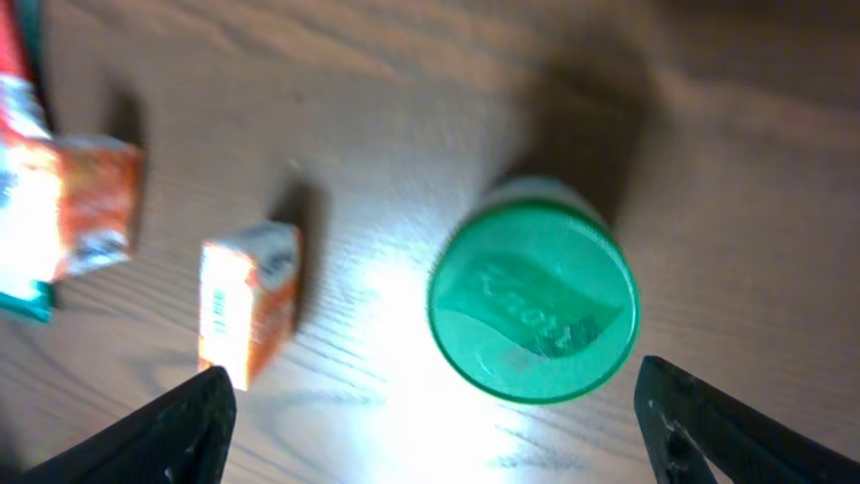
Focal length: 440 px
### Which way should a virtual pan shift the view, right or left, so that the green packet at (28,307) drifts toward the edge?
right

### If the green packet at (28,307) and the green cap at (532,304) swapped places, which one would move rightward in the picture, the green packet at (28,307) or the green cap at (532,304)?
the green packet

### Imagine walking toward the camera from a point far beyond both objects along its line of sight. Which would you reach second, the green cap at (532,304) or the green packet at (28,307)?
the green cap

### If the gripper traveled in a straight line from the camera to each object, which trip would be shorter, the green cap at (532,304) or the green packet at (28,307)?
the green cap

